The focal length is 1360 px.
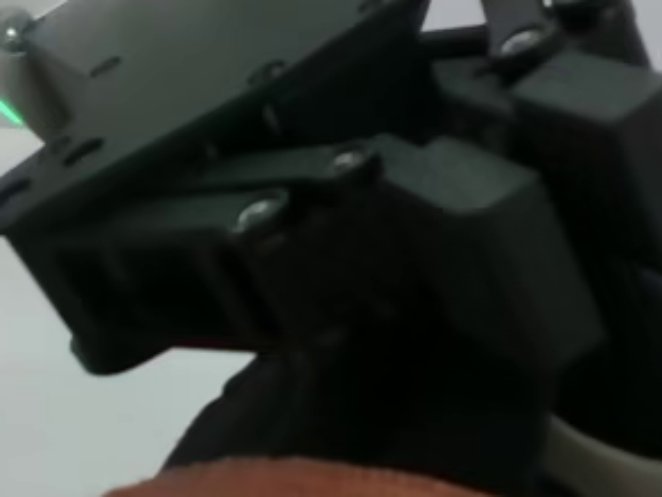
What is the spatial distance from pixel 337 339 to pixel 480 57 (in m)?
0.043

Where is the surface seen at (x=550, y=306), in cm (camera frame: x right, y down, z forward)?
(2.3, 0.6, 14.7)

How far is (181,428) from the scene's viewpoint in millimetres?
574

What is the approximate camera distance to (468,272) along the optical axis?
0.148m

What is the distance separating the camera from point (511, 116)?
163 millimetres

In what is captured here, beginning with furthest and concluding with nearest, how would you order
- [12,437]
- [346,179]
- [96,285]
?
[12,437] → [96,285] → [346,179]

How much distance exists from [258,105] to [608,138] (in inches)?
1.91

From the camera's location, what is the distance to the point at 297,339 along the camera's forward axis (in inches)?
6.56

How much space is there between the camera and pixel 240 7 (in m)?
0.202

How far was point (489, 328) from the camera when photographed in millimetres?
151

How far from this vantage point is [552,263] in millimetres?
147

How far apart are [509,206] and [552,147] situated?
0.057 ft

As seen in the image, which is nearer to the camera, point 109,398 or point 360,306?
point 360,306

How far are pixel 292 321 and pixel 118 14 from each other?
8.5cm

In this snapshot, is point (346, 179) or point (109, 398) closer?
point (346, 179)

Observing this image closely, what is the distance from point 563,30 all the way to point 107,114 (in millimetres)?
65

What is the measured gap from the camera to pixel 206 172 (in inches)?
6.98

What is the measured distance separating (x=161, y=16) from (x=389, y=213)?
75mm

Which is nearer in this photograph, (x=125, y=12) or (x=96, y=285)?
(x=96, y=285)

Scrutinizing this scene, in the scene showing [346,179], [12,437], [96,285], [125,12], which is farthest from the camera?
[12,437]

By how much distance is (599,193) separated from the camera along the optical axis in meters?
0.155

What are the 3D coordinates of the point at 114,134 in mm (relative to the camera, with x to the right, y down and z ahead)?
(-30, -16, 188)

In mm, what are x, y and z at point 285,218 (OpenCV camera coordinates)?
(-5, -4, 162)
